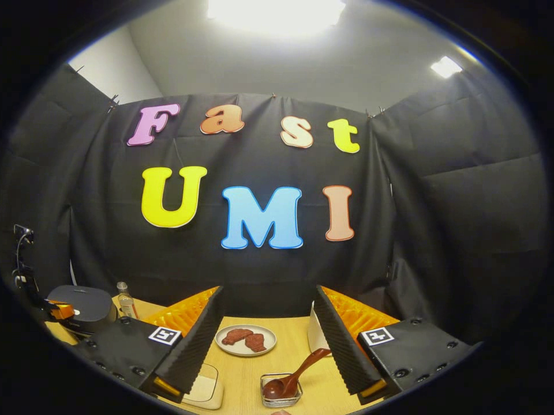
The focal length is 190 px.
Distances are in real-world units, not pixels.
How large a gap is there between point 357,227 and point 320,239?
0.230m

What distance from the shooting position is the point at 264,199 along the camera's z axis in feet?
2.774

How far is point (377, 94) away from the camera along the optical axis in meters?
1.560

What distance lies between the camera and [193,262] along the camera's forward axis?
73.6cm

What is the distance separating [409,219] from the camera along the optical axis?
31.79 inches

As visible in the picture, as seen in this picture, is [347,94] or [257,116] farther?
[347,94]

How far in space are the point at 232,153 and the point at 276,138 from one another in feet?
0.835

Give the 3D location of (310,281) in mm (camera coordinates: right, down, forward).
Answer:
(160, 397, 805)

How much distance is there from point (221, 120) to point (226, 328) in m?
1.136

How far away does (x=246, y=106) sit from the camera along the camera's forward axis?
961mm

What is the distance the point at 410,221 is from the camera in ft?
2.621

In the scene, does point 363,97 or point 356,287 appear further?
point 363,97

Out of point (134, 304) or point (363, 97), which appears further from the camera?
point (363, 97)

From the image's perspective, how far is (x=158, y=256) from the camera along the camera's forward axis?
0.700 metres

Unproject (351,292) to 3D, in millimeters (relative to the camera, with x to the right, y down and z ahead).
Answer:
(400, 506, 825)

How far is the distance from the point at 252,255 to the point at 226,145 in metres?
0.621

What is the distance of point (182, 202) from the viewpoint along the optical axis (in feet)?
2.538

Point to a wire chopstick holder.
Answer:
(280, 396)

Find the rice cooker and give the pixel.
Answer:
(81,305)
